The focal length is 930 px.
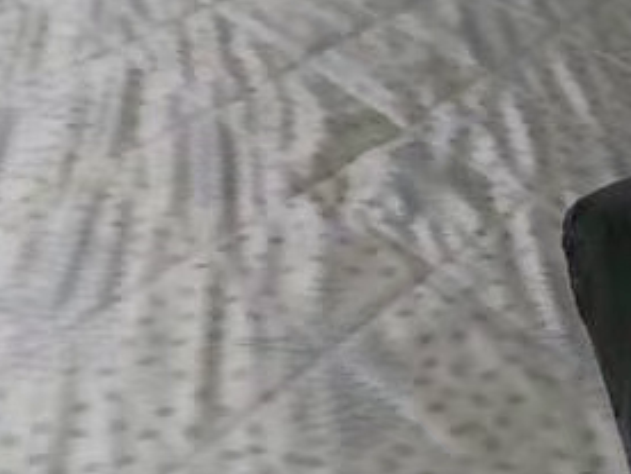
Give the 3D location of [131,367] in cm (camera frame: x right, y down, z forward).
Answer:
(-9.3, 6.6, 47.2)

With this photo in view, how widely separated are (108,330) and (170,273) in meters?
0.051

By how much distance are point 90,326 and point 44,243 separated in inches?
2.59

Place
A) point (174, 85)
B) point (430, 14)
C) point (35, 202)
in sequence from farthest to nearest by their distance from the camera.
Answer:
point (430, 14), point (174, 85), point (35, 202)

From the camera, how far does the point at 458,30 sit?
732mm

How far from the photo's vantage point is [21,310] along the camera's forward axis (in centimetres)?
48.5

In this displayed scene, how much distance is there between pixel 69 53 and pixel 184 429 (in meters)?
0.314

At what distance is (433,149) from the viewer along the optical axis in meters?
0.626

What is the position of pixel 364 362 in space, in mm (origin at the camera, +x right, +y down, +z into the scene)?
(24, 64, 496)

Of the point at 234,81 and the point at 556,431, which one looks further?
the point at 234,81

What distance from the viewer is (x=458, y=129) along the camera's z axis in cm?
64.6

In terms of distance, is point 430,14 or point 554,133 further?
point 430,14

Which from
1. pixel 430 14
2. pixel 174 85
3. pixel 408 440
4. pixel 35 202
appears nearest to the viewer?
pixel 408 440

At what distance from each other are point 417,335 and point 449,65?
25.9 centimetres

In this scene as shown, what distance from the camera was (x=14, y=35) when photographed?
65.0cm

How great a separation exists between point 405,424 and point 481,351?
0.067m

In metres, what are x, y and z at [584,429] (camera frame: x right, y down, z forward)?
(0.131, 0.093, 0.491)

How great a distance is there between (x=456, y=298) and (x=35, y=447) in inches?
9.52

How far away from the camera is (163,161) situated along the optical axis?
58.1 cm

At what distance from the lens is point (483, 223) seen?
0.583 metres

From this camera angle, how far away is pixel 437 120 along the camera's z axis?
0.649 m

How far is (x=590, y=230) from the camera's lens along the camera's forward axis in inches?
4.07
